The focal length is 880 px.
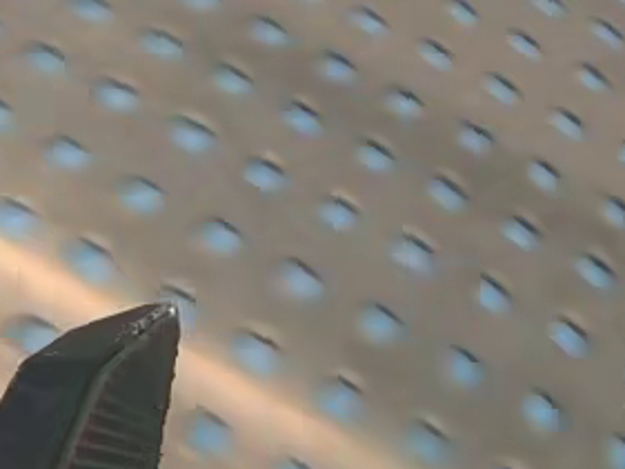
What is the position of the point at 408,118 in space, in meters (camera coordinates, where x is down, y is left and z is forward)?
(-0.026, -0.021, 0.193)

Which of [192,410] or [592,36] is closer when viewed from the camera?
[192,410]

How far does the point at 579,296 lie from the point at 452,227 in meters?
0.03

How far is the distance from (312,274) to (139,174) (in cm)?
3.9

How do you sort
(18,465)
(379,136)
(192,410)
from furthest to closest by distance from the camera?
(379,136)
(192,410)
(18,465)

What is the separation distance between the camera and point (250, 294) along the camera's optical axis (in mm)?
164

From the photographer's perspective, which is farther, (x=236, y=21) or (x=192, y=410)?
(x=236, y=21)

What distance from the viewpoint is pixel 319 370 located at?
0.522 ft

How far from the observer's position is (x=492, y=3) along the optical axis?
0.22 m

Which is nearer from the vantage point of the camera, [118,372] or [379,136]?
[118,372]

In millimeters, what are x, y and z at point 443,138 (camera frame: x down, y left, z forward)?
(-21, -29, 192)

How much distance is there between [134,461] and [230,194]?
0.09m

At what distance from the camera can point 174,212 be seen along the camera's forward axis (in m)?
0.17

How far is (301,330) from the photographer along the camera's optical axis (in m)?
0.16

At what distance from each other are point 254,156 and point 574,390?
7.8cm

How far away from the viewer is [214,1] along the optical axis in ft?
0.65

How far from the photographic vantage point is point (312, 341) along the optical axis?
0.531 ft

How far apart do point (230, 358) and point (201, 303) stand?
0.47 inches

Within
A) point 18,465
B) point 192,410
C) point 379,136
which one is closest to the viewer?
point 18,465

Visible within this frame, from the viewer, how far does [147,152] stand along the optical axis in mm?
175

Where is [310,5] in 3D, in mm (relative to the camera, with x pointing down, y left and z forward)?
(-53, 1, 203)

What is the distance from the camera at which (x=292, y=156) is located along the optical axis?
182 millimetres

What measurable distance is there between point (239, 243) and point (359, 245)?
2.4cm
